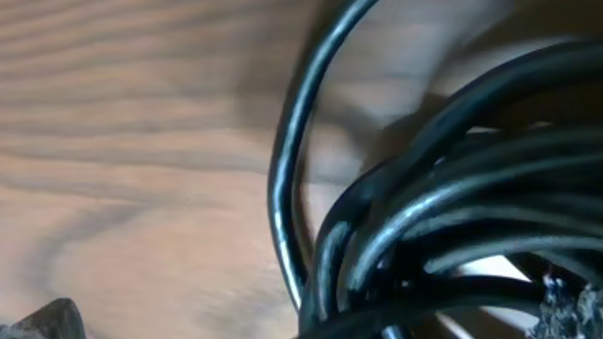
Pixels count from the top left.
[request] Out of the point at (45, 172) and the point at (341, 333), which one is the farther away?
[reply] The point at (45, 172).
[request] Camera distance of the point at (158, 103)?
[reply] Roughly 13 cm.
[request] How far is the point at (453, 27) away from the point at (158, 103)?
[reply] Roughly 7 cm.
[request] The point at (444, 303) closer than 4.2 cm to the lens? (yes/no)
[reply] No.
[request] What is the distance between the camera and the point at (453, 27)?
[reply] Roughly 9 cm.
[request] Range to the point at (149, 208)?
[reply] Roughly 15 cm.
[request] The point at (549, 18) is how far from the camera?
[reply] Roughly 8 cm.
